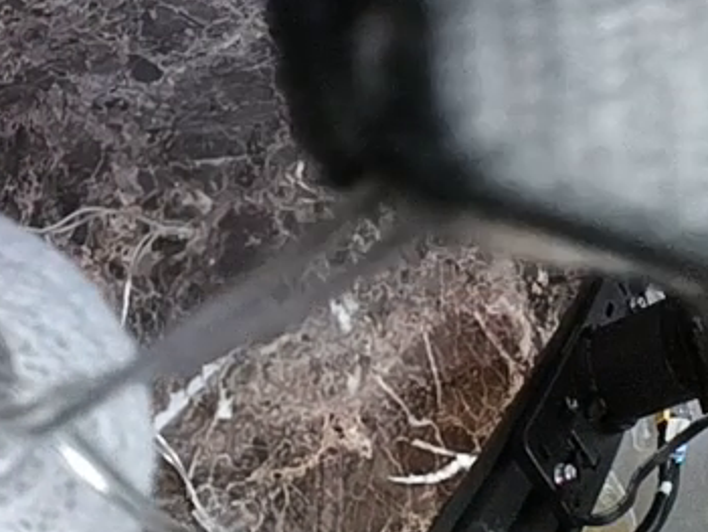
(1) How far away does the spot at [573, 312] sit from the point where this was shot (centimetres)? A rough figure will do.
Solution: 44 centimetres
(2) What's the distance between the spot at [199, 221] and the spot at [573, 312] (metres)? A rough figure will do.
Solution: 0.27 metres
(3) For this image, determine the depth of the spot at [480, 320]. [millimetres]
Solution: 373 millimetres
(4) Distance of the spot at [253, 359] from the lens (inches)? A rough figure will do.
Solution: 11 inches
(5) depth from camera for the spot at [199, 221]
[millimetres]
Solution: 280 millimetres
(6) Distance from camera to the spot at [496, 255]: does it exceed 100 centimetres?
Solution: no
